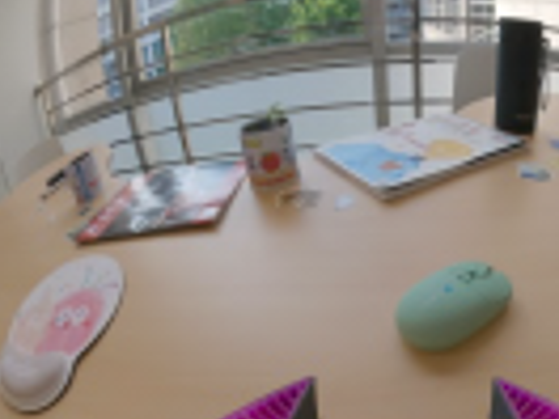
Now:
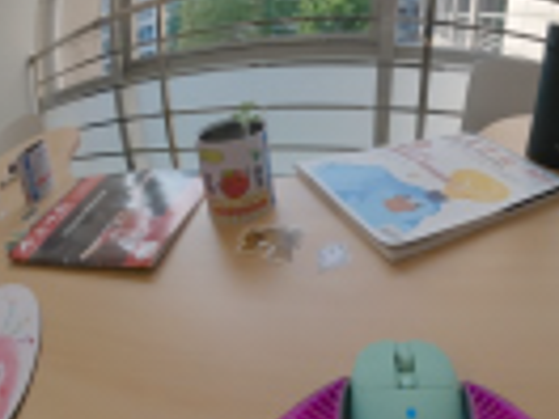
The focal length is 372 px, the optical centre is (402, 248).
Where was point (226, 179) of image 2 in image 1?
[264, 159]
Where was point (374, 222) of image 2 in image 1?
[372, 178]
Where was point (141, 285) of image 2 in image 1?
[208, 236]
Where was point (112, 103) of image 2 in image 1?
[125, 123]
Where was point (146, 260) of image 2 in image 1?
[209, 218]
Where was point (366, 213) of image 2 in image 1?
[366, 174]
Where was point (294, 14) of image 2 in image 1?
[288, 23]
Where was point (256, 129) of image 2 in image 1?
[282, 122]
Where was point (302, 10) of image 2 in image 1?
[295, 16]
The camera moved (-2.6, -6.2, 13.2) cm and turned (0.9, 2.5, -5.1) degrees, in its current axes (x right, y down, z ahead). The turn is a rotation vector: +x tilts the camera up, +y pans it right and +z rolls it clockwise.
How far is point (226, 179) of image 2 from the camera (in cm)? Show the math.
Same point in image 1: (264, 159)
Lens distortion: too large to triangulate
Depth ≈ 30.8 cm
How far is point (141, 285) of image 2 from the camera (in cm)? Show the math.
Same point in image 1: (208, 236)
Lens distortion: too large to triangulate
Depth ≈ 25.3 cm
